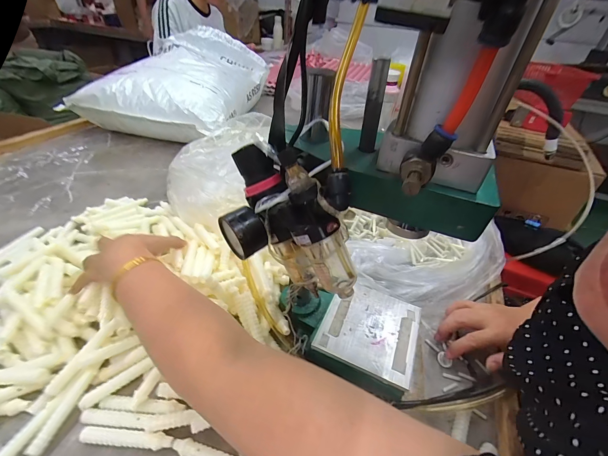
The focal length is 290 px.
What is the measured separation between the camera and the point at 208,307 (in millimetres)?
271

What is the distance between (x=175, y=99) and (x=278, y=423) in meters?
0.837

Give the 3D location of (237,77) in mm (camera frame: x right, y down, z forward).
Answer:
(-232, -524, 999)

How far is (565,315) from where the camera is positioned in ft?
0.743

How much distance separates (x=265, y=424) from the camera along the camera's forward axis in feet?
0.582

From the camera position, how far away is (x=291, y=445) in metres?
0.165

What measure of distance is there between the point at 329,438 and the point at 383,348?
0.717 feet

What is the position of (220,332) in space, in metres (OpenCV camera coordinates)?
(-0.070, 0.087, 0.239)

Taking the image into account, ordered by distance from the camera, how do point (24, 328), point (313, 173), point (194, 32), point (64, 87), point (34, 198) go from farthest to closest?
point (64, 87) → point (194, 32) → point (34, 198) → point (24, 328) → point (313, 173)

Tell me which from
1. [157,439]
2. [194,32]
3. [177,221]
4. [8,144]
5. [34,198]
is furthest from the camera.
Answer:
[194,32]

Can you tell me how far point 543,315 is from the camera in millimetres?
244

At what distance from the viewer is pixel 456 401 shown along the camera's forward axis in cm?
33.4

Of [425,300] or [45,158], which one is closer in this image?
[425,300]

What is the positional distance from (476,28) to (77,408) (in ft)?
1.581

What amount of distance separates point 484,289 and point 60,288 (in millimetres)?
661

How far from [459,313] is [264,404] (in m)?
0.326

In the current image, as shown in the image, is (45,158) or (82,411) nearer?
(82,411)

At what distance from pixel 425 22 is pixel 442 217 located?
126 millimetres

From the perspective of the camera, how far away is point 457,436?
321 mm

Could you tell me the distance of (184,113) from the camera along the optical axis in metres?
0.780

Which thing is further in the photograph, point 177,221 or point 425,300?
point 177,221

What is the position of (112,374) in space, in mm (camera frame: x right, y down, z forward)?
(-229, 175, 345)

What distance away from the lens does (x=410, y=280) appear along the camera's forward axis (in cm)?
47.8
